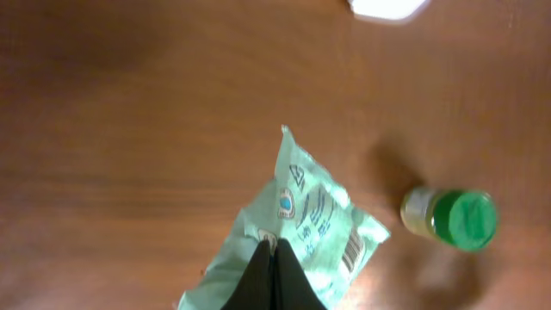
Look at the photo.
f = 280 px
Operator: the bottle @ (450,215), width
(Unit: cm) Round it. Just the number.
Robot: 6
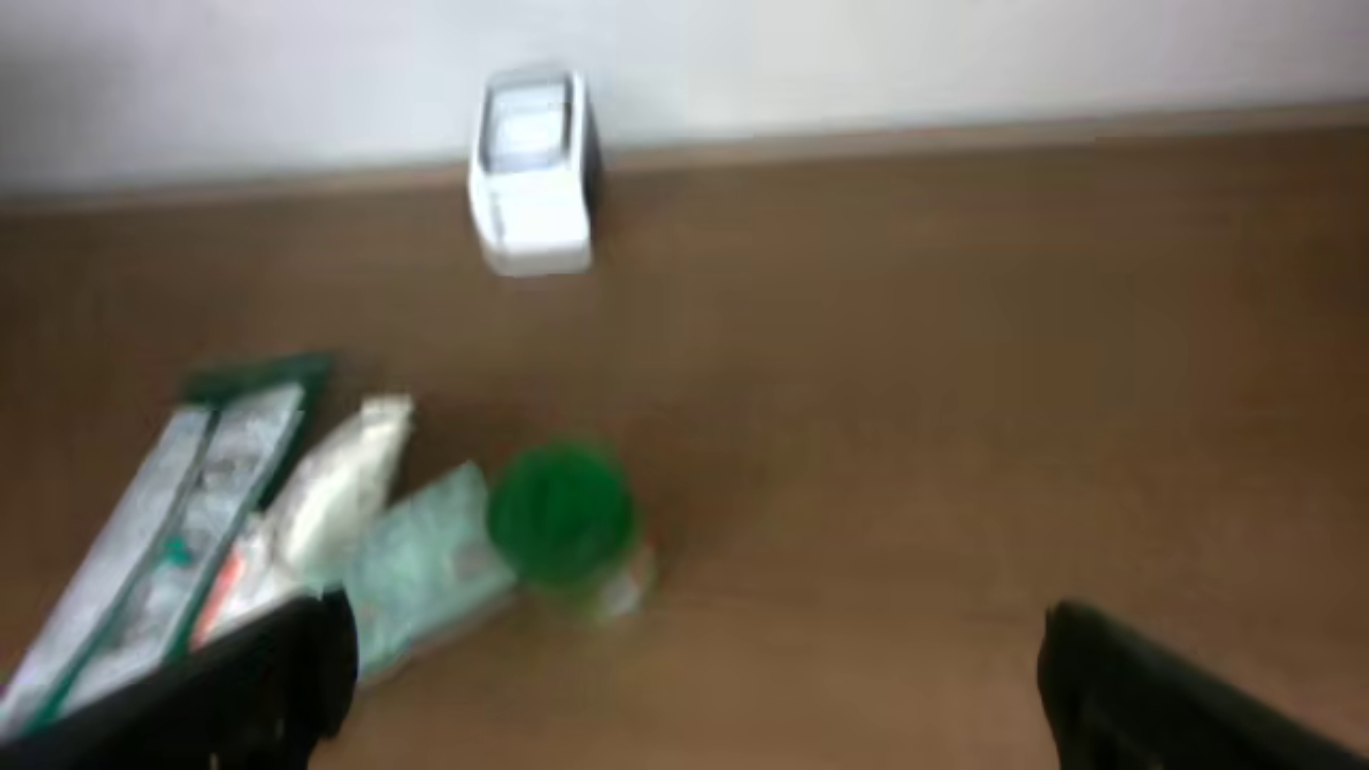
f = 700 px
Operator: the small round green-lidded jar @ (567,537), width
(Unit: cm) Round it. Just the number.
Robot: 6
